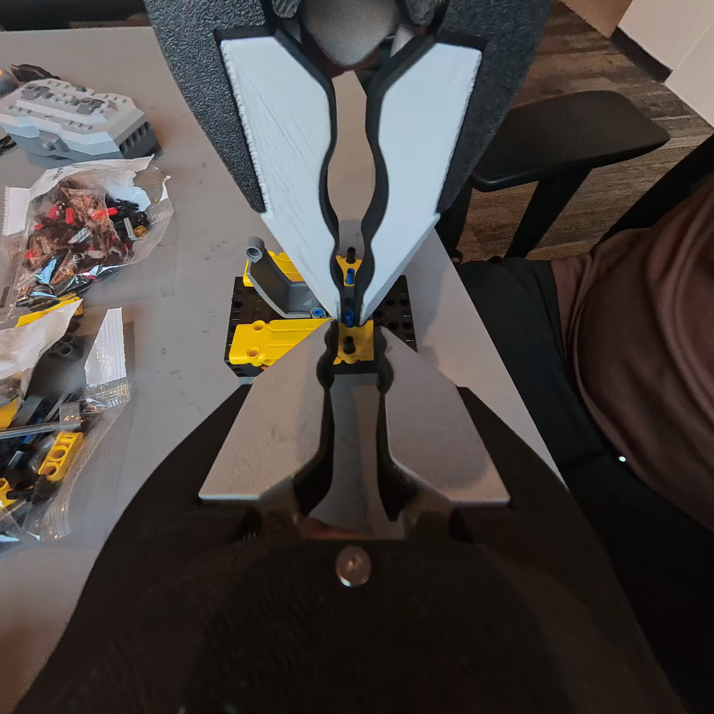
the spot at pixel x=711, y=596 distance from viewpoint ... 23 centimetres
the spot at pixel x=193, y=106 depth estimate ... 8 centimetres
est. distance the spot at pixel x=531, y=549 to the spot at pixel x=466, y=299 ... 18 centimetres
